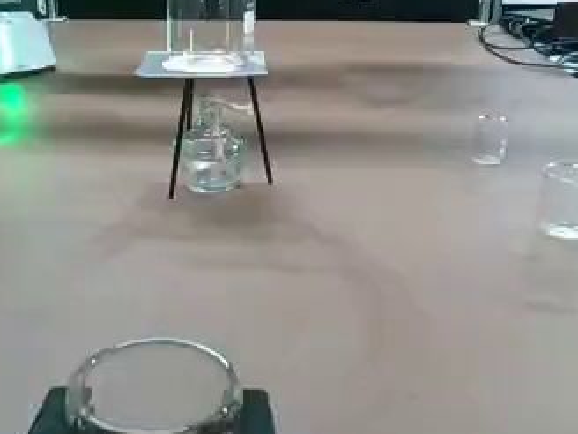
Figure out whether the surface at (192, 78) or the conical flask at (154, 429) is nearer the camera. conical flask at (154, 429)
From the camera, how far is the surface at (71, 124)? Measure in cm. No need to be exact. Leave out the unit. 91
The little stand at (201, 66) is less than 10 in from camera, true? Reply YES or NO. NO
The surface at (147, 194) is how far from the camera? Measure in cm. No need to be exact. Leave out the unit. 70
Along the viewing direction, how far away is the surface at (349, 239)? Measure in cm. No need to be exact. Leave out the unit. 62
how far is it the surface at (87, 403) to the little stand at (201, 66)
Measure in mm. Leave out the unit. 543
